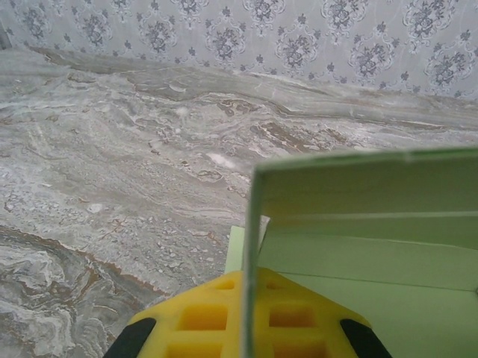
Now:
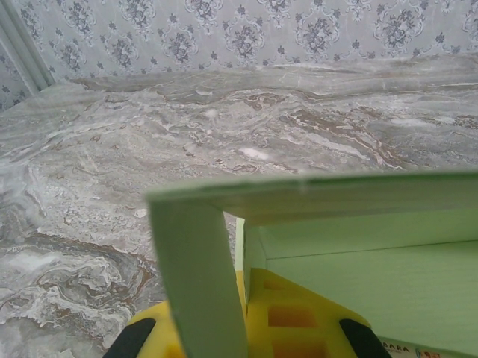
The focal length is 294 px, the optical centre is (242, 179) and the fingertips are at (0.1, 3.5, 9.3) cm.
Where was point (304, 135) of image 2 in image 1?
[272, 149]
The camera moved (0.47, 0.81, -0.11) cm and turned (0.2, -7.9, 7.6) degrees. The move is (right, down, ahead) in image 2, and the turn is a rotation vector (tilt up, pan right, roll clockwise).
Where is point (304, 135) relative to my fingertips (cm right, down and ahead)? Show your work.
In image 1: (272, 149)
Lens distortion: small
Without the rotation = (272, 149) rotated by (-0.2, 7.9, -7.6) degrees = (309, 143)
Parallax in y = 143 − 135 = 8 px, too small to triangulate
Depth by eye ≈ 29.3 cm
Right of the camera = (x − centre x) × depth / focal length = (304 − 242) × 29.3 / 294 = 6.2 cm
Down from the camera = (y − centre y) × depth / focal length = (135 − 179) × 29.3 / 294 = -4.4 cm
Offset = (right, down, depth) − fingertips = (6.2, -4.4, 29.3) − (0.1, 3.5, 9.3) = (6.1, -7.9, 20.0) cm
If I closed now, would that point be between the fingertips? no
